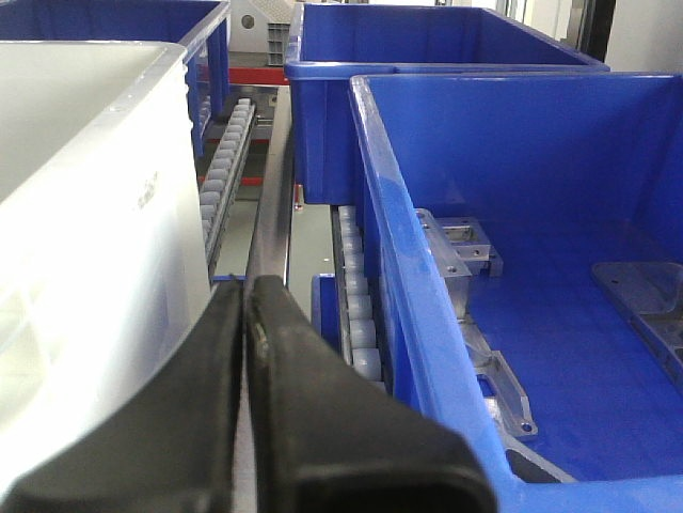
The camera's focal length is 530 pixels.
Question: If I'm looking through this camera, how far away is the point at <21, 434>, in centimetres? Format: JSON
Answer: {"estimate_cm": 16.0}

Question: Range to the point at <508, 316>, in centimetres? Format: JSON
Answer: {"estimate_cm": 44.4}

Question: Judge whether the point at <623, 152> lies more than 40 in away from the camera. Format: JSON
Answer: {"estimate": false}

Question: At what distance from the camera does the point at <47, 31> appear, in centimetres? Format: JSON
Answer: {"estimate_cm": 88.6}

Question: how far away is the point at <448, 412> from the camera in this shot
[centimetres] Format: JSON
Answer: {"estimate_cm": 15.6}

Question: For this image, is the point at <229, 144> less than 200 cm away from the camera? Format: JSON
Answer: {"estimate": true}

